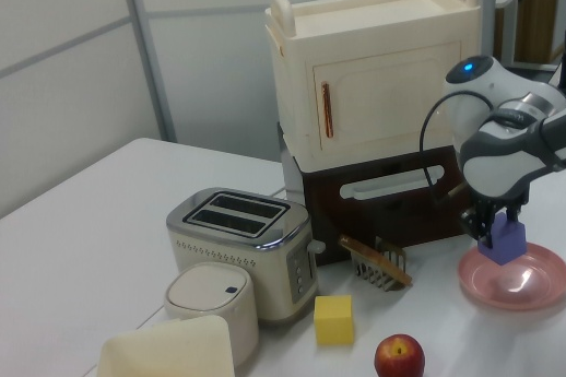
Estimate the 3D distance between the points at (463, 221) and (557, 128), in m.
0.34
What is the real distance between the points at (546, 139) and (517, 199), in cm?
37.1
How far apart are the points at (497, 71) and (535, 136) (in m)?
0.16
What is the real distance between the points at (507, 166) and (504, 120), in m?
0.07
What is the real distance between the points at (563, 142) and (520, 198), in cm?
37.0
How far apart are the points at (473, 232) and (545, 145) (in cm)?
33.3
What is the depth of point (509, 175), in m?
0.85
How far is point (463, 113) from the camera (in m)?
0.95
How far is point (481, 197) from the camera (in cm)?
106.8
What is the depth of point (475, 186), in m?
0.90
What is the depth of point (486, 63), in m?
0.92
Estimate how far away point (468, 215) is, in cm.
109.2
